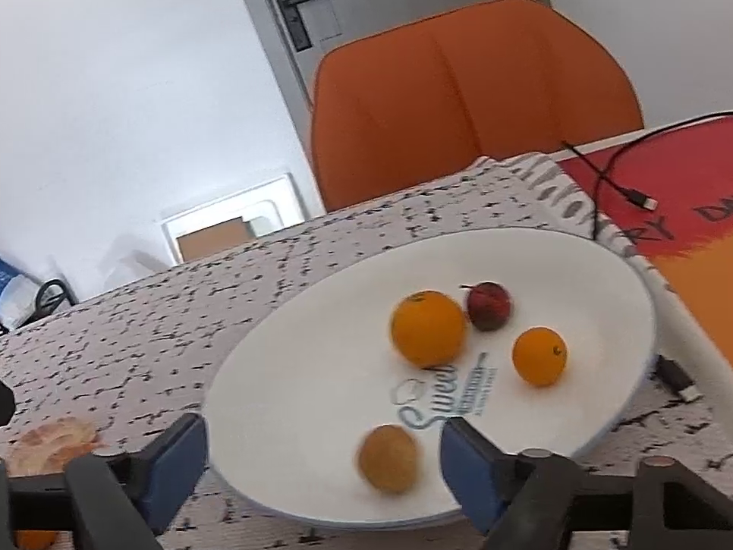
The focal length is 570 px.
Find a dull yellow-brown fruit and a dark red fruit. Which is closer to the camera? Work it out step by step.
Dull yellow-brown fruit: pixel (387, 459), depth ≈ 20.7 cm
Dark red fruit: pixel (489, 304), depth ≈ 27.8 cm
Compare the depths: 20.7 < 27.8
Answer: dull yellow-brown fruit
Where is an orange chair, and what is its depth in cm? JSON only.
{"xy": [470, 101], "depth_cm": 78.1}
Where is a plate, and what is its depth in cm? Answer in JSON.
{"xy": [304, 335], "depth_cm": 31.4}
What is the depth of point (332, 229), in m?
0.530
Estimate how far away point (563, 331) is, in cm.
25.1
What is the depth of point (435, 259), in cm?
32.3
